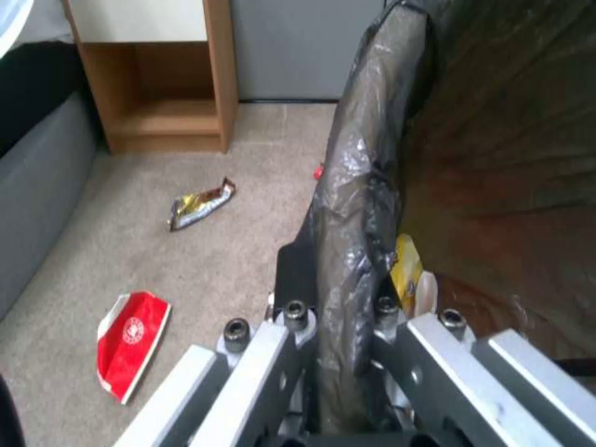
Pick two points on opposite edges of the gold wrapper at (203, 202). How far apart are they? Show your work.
Actual span ≈ 18.4 cm
Edges: (170, 216), (235, 190)
Span in the image = √((235 − 170)² + (216 − 190)²) = 70 px
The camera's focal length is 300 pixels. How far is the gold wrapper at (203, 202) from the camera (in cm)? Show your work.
Distance from the camera = focal length × actual span / span in the image = 300 × 18.4 / 70 = 78.9 cm
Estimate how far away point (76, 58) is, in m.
0.839
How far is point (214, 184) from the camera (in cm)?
90.5
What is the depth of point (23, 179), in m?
0.665
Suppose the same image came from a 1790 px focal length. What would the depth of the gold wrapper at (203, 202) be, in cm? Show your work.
Distance from the camera = focal length × actual span / span in the image = 1790 × 18.4 / 70 = 470.5 cm
